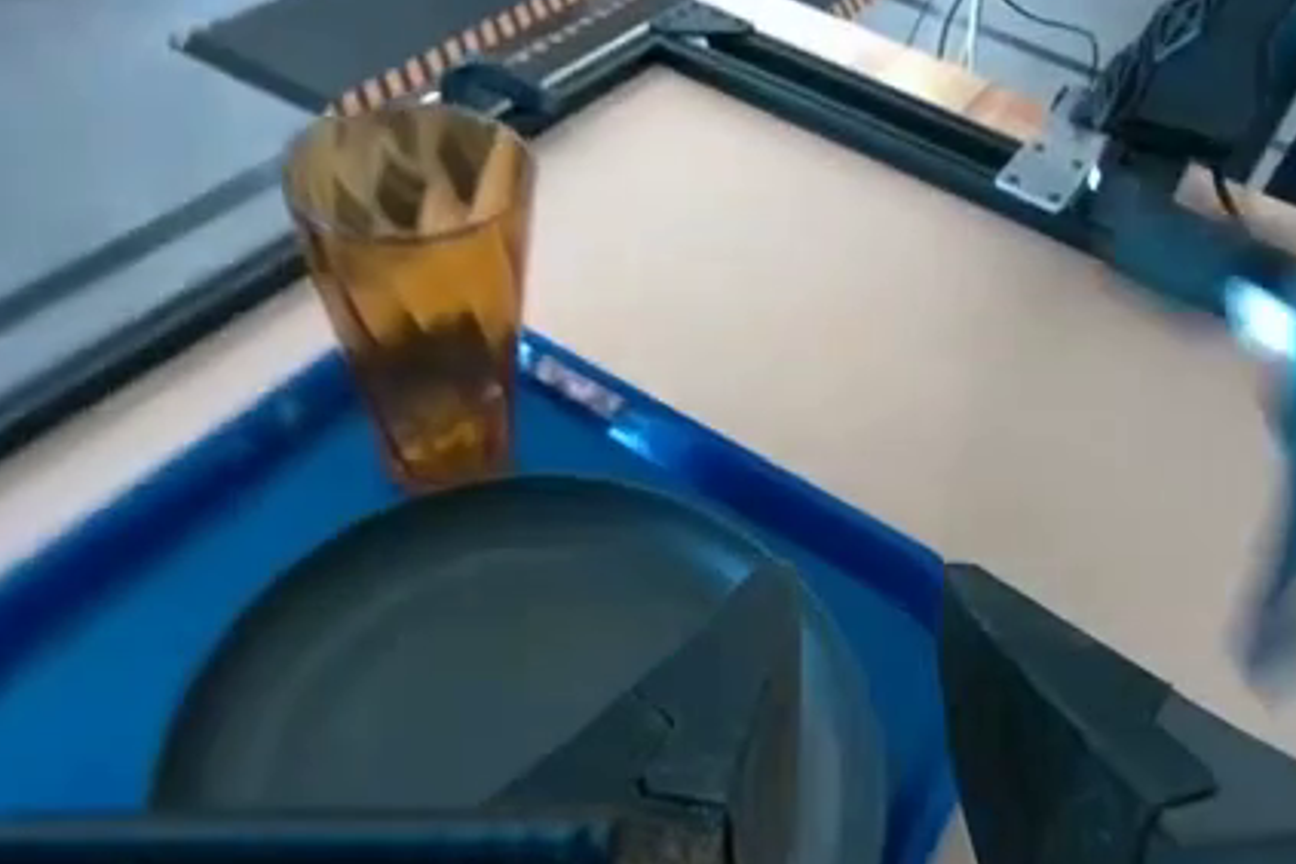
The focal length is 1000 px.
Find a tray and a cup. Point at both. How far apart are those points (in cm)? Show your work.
Tray: at (7, 724), depth ~ 37.1 cm
Cup: at (409, 179), depth ~ 40.6 cm
Gap across the image ~ 25.6 cm
Depth gap = 40.6 - 37.1 = 3.5 cm
Straight-line distance = sqrt(gap across the image**2 + depth gap**2) = sqrt(25.6**2 + 3.5**2) = 25.8 cm
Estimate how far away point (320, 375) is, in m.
0.496
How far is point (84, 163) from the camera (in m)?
1.912
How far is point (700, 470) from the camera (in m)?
0.508
